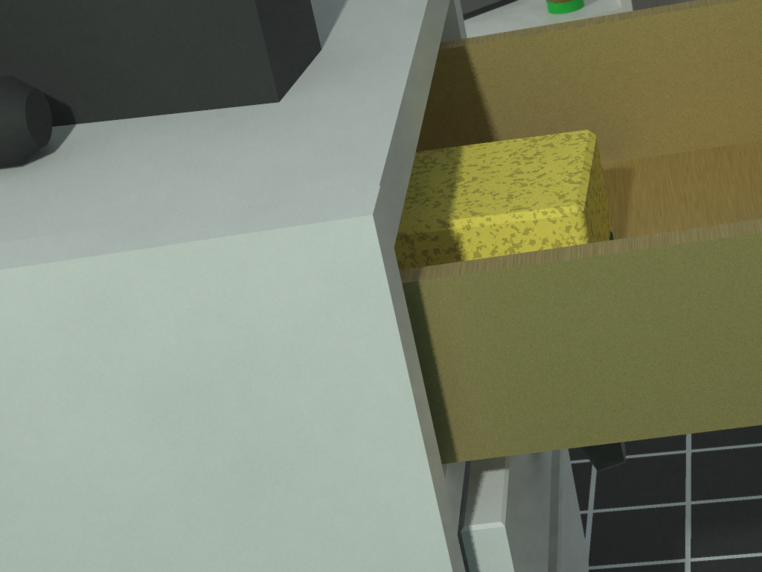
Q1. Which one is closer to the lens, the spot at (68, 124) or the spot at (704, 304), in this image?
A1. the spot at (704, 304)

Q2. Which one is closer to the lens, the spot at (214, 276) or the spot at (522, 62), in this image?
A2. the spot at (214, 276)

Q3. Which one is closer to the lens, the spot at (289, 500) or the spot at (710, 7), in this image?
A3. the spot at (289, 500)

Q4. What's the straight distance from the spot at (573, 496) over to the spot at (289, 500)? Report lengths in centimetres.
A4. 25.6 cm

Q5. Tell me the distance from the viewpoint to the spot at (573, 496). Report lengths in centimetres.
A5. 69.1 cm

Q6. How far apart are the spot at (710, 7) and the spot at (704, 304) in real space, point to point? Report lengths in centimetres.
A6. 18.5 cm

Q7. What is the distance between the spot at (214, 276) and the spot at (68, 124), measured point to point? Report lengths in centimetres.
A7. 12.0 cm

